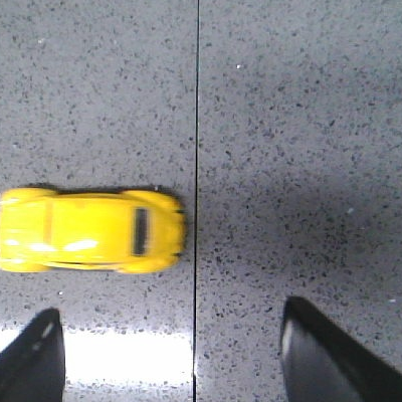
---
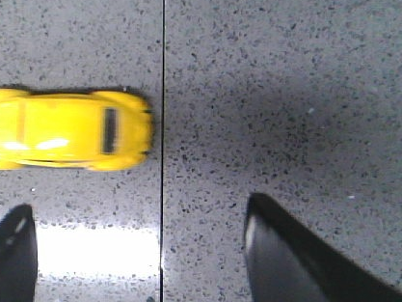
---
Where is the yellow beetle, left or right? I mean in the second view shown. left
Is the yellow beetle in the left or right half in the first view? left
